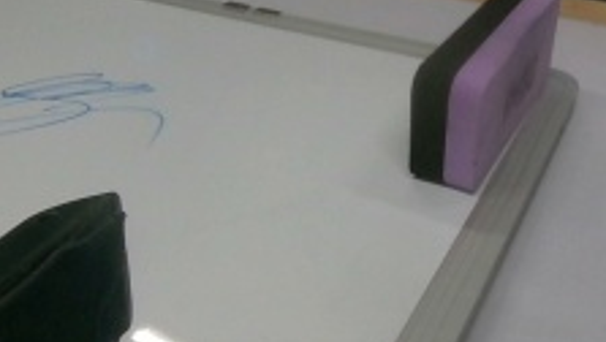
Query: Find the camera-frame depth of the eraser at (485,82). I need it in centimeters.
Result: Around 20.7 cm.
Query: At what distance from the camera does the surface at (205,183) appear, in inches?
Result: Around 10.1 in.
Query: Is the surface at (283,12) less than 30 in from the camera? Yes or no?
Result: Yes.
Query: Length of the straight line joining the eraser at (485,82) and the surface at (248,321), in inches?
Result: Around 4.6 in.
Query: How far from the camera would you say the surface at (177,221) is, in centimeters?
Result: Around 23.7 cm.
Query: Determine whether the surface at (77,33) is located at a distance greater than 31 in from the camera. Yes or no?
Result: No.
